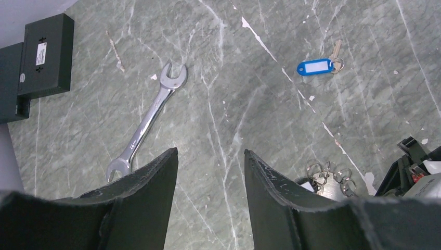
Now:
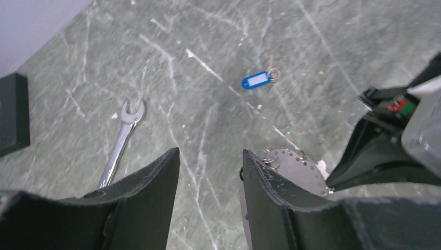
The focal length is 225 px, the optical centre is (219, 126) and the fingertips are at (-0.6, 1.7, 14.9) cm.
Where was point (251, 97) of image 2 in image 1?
[305, 86]
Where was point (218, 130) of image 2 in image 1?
[260, 114]
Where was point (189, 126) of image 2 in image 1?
[229, 104]
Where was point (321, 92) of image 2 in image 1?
[389, 95]
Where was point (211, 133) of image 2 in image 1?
[252, 115]
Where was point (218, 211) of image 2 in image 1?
[243, 198]
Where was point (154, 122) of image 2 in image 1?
[193, 91]
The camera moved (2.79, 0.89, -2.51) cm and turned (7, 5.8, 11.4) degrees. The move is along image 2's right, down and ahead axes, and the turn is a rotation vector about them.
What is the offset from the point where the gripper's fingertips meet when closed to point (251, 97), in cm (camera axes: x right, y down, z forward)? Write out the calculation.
Match in image 1: (305, 86)
Lens distortion: small
Corrected for the turn = (305, 86) rotated by (-7, -5.8, -11.4) degrees = (272, 101)
Parallax in x = 272 - 251 = 21 px
Pixels from centre = 272 - 219 = 53 px
Depth = (focal length * move right - pixels from centre * move ahead) / parallax = (225 * 2.79 - 53 * (-2.51)) / 21 = (627.75 - (-133.03)) / 21 = 760.78 / 21 = 36.2 cm
Right of the camera = (x - centre x) * depth / focal length = (251 - 219) * 36.2 / 225 = 5.1 cm
Down from the camera = (y - centre y) * depth / focal length = (97 - 126) * 36.2 / 225 = -4.7 cm
Offset = (right, down, depth) - fingertips = (5.1, -4.7, 36.2) - (-0.6, 1.7, 14.9) = (5.7, -6.4, 21.3) cm
Is that point where the fingertips would close? no
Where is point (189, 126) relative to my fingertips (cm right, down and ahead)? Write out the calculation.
Match in image 1: (229, 104)
Lens distortion: small
Corrected for the turn = (229, 104) rotated by (-7, -5.8, -11.4) degrees = (205, 132)
Parallax in x = 205 - 189 = 16 px
Pixels from centre = 205 - 219 = -14 px
Depth = (focal length * move right - pixels from centre * move ahead) / parallax = (225 * 2.79 - (-14) * (-2.51)) / 16 = (627.75 - 35.14) / 16 = 592.61 / 16 = 37.0 cm
Right of the camera ≈ -5.1 cm
Down from the camera ≈ 0.1 cm
Offset = (right, down, depth) - fingertips = (-5.1, 0.1, 37.0) - (-0.6, 1.7, 14.9) = (-4.5, -1.6, 22.1) cm
Is that point where the fingertips would close? no
